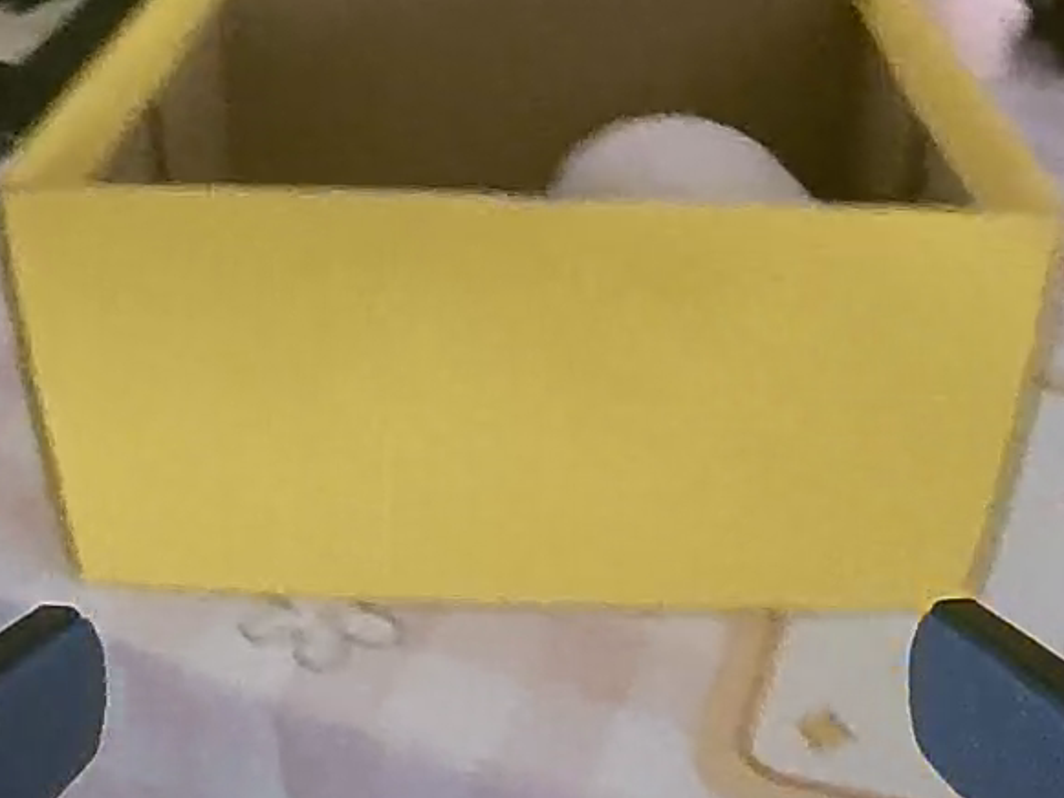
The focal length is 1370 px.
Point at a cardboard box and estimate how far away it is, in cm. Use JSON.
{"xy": [319, 352], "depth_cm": 30.4}
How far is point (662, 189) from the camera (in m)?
0.405
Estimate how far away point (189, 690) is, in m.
0.327
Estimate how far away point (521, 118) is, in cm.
49.8
